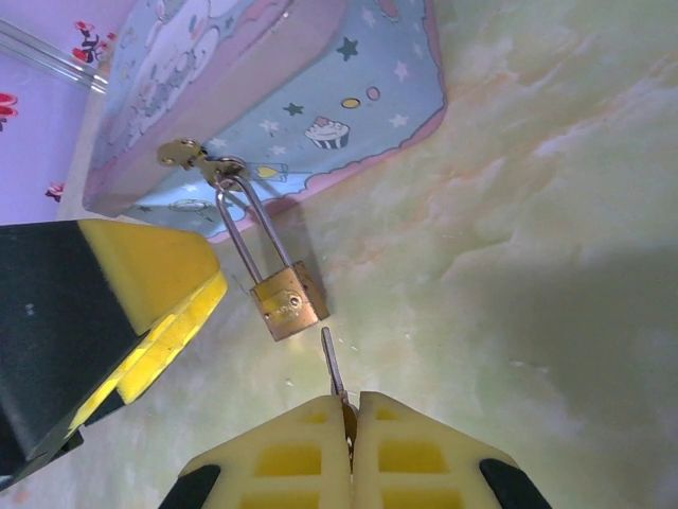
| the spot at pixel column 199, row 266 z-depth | 13.0 centimeters |
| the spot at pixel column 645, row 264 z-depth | 10.2 centimeters |
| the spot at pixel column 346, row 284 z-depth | 17.1 centimeters |
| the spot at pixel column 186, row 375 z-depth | 24.2 centimeters |
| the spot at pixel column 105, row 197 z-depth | 19.4 centimeters |
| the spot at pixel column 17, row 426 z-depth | 9.5 centimeters |
